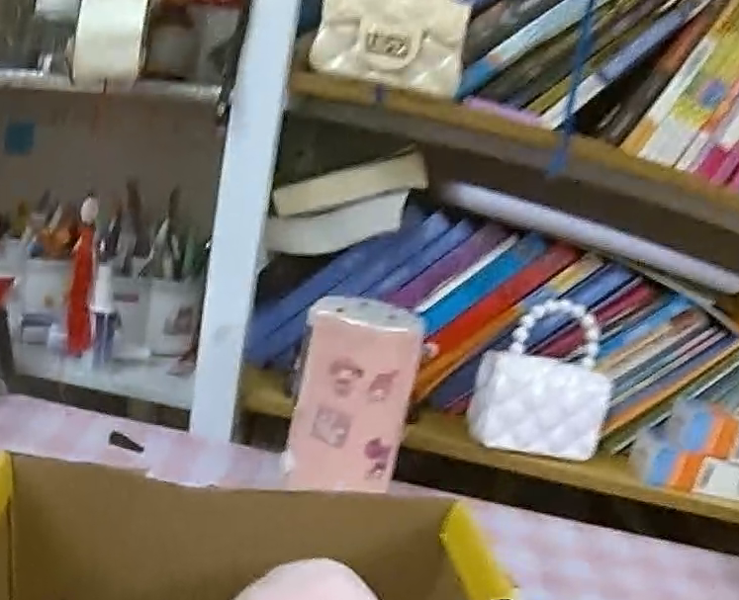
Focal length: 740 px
How far would I have to move to get from the bookshelf at (628, 179) to the point at (508, 485) in a straight line? Answer in a sentence.
Answer:
They're about 308mm apart.
If I drew a straight line from the point at (382, 413) to the point at (636, 376), how long would it be? Tell me briefly.
Answer:
Best guess: 310mm.
Looking at this photo, is the bookshelf at (628, 179) or the point at (382, 413) farther from where the picture was taken? Answer in a sentence.
Answer:
The bookshelf at (628, 179) is the more distant one.
Is the gap between the camera and the point at (138, 463) smaller than 810mm?
Answer:
yes
Check: the point at (620, 167) nearer than 1000mm to camera?
Answer:
yes
Estimate how far from the lens the point at (636, 376) is. Tell me briefly.
Answer:
Maybe 696mm.
Range to the point at (479, 115)? Tell me briefly.
Answer:
602mm or so.
